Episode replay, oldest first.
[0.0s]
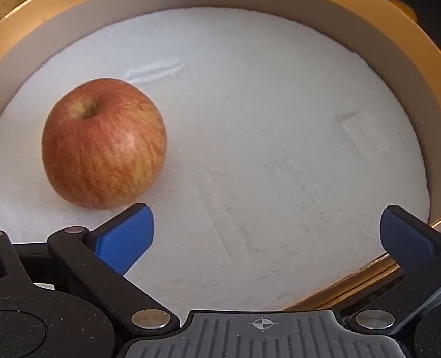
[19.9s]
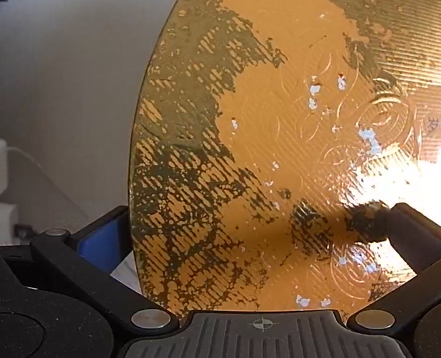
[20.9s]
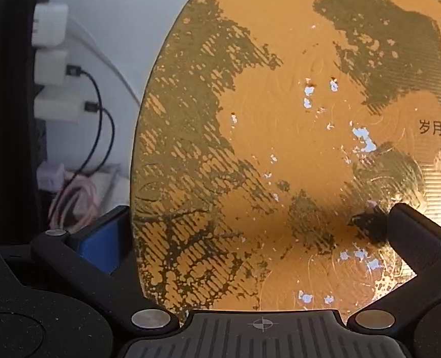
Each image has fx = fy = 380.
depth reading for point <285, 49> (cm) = 13.3
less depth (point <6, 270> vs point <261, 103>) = point <6, 270>
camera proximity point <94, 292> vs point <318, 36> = point <94, 292>
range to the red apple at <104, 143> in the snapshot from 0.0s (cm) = 19.7
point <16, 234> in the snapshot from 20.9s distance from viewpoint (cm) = 48.9
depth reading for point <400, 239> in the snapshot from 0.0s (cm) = 11.6
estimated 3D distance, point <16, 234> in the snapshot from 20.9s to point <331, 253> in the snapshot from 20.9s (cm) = 49.0
